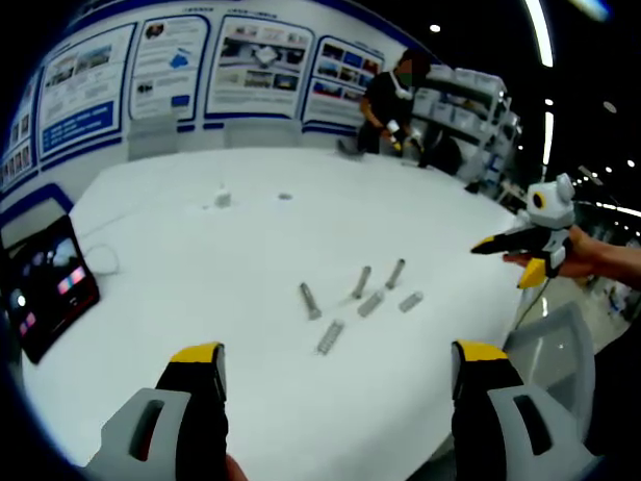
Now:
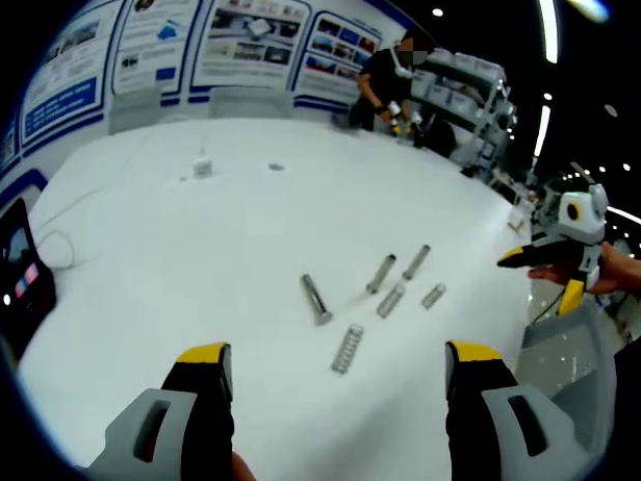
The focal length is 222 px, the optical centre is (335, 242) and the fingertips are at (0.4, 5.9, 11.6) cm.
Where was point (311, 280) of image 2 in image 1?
[307, 287]
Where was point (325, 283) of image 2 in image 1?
[319, 290]
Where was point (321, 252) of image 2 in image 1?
[317, 267]
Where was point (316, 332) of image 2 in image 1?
[307, 327]
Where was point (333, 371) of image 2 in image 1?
[317, 353]
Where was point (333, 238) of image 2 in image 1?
[329, 256]
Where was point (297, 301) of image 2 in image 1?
[295, 303]
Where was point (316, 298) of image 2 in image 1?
[310, 300]
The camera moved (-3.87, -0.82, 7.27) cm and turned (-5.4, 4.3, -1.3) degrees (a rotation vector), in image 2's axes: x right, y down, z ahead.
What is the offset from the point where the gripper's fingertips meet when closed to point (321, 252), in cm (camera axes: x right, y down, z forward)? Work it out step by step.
Match in image 1: (317, 267)
Lens distortion: small
Corrected for the turn = (317, 267) rotated by (5.4, -4.3, 1.3) degrees = (300, 245)
Parallax in x = 300 - 321 = -21 px
Pixels from centre = 300 - 335 = -35 px
Depth = (focal length × move right - pixels from centre × move ahead) / parallax = (222 × (-3.87) - (-35) × 7.27) / (-21) = (-859.14 - (-254.45)) / (-21) = -604.69 / (-21) = 28.8 cm
Right of the camera = (x - centre x) × depth / focal length = (321 - 335) × 28.8 / 222 = -1.8 cm
Down from the camera = (y - centre y) × depth / focal length = (252 - 242) × 28.8 / 222 = 1.3 cm
Offset = (right, down, depth) - fingertips = (-1.8, 1.3, 28.8) - (0.4, 5.9, 11.6) = (-2.2, -4.6, 17.2) cm
Is that point where the fingertips would close? no
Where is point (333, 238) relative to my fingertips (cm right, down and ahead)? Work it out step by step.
Match in image 1: (329, 256)
Lens distortion: small
Corrected for the turn = (329, 256) rotated by (5.4, -4.3, 1.3) degrees = (312, 235)
Parallax in x = 312 - 333 = -21 px
Pixels from centre = 312 - 335 = -23 px
Depth = (focal length × move right - pixels from centre × move ahead) / parallax = (222 × (-3.87) - (-23) × 7.27) / (-21) = (-859.14 - (-167.21)) / (-21) = -691.93 / (-21) = 32.9 cm
Right of the camera = (x - centre x) × depth / focal length = (333 - 335) × 32.9 / 222 = -0.3 cm
Down from the camera = (y - centre y) × depth / focal length = (238 - 242) × 32.9 / 222 = -0.6 cm
Offset = (right, down, depth) - fingertips = (-0.3, -0.6, 32.9) - (0.4, 5.9, 11.6) = (-0.7, -6.5, 21.3) cm
Is that point where the fingertips would close? no
